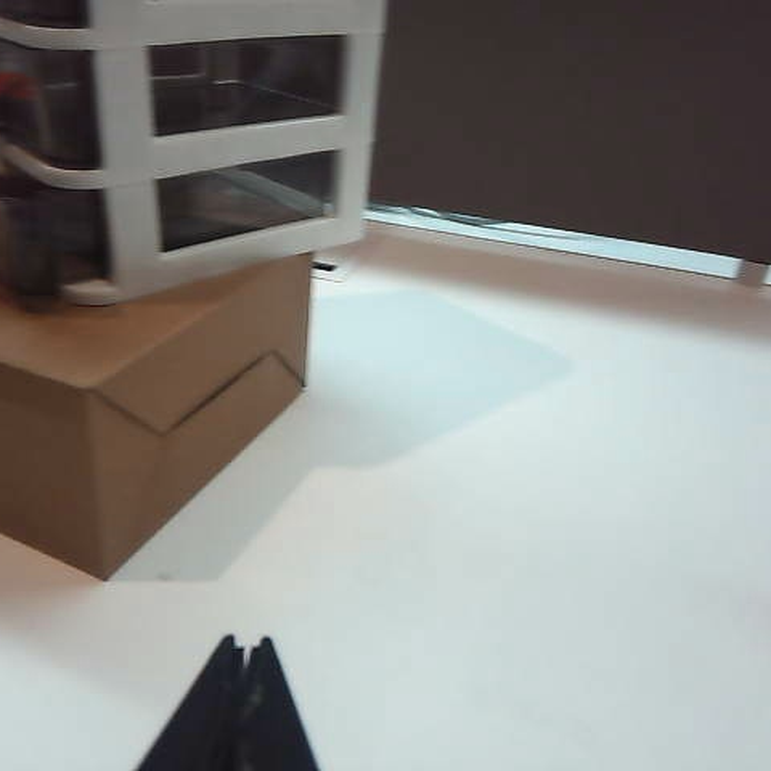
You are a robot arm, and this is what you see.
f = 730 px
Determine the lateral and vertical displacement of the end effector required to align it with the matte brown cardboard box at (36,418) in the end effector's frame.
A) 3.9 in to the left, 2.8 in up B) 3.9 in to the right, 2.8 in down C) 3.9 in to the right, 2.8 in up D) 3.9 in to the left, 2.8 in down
D
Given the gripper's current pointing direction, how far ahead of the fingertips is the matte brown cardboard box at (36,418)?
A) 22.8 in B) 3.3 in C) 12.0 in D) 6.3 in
D
